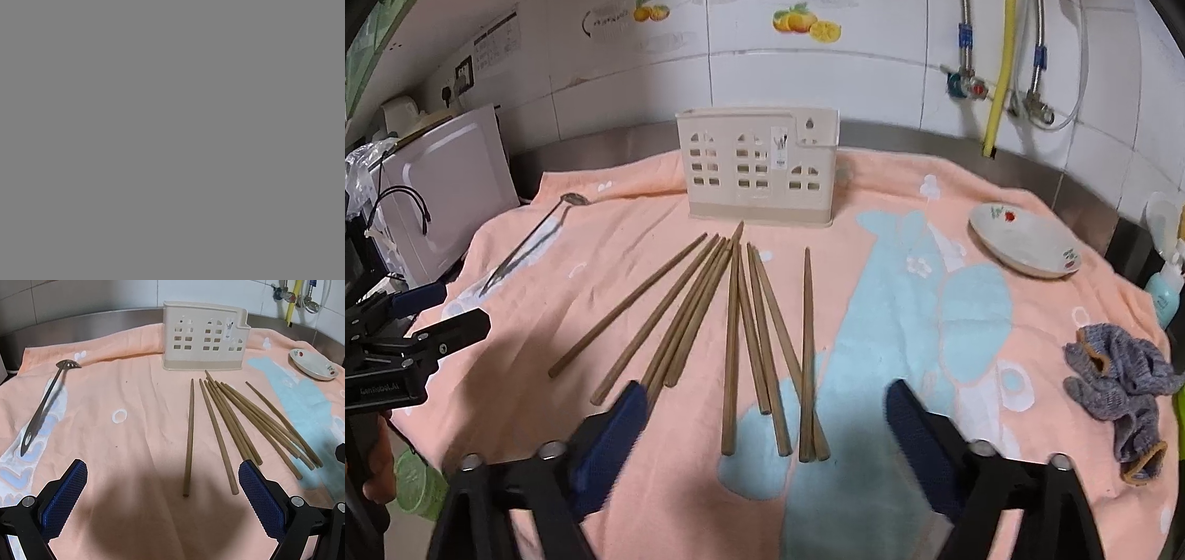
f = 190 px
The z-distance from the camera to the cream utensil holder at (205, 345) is thirty-six centimetres.
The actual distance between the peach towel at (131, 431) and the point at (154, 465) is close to seven centimetres.
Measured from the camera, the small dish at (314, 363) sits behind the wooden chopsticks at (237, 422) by twenty centimetres.
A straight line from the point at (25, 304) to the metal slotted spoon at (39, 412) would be thirty-two centimetres long.
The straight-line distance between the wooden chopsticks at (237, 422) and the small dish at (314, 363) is forty-seven centimetres.
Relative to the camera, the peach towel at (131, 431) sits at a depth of twenty-six centimetres.
